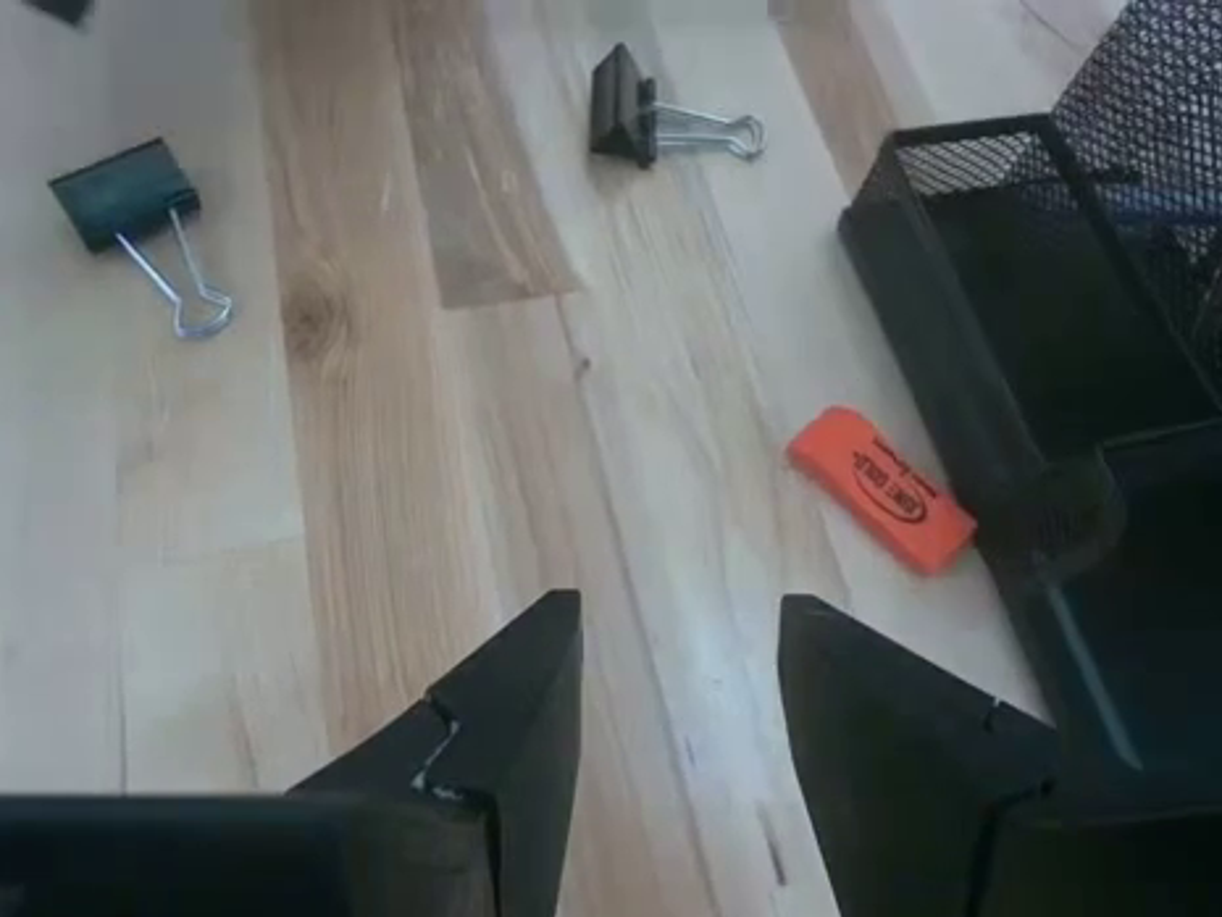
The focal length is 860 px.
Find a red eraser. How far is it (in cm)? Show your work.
Location: (884, 487)
Edge pixels: (810, 423), (956, 556)
Span in the image = sqrt((956 - 810)^2 + (556 - 423)^2) = 197 px
Actual span: about 5.1 cm
Depth = focal length * actual span / span in the image = 860 * 5.1 / 197 = 22.3 cm
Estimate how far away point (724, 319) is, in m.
0.248
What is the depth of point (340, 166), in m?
0.256
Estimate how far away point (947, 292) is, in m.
0.217
